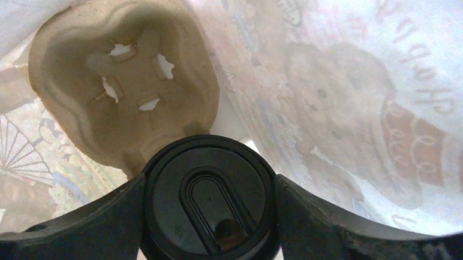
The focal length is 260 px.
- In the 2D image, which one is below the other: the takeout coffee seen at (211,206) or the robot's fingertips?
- The takeout coffee seen at (211,206)
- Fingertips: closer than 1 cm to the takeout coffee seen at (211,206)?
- Nope
